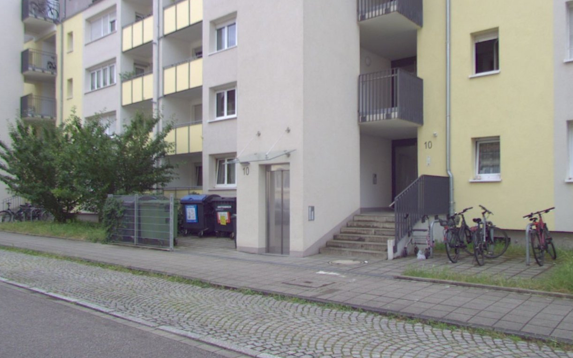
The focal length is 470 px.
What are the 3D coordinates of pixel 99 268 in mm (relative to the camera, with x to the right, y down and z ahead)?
(-4410, 2045, 11007)

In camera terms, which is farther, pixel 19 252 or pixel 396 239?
pixel 19 252

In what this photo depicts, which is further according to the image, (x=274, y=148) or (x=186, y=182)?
(x=186, y=182)

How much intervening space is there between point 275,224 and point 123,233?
543 cm

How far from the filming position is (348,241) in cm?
1163

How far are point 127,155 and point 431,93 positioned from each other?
505 inches

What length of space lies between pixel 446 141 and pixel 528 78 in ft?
8.17

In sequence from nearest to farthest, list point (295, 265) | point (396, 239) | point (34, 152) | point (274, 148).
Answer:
point (295, 265)
point (396, 239)
point (274, 148)
point (34, 152)

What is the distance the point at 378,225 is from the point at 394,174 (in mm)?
5088

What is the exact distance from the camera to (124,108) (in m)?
24.7

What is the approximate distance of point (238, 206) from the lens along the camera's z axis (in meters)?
15.3

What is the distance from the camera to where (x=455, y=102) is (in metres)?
12.8

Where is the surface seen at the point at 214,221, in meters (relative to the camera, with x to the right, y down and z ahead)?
(-2.41, 1.39, 15.70)

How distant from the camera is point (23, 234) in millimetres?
19394

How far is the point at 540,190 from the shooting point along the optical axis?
11358 mm

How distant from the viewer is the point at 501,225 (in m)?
11.9

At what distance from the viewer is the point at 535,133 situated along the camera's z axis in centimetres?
1146

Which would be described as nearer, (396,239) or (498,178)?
(396,239)

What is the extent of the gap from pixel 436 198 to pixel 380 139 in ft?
14.5

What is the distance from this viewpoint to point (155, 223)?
43.7 feet

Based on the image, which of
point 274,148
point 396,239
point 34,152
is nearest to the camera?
point 396,239

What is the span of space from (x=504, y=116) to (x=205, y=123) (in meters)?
11.8

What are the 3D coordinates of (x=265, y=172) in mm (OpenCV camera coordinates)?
(-541, -160, 12169)
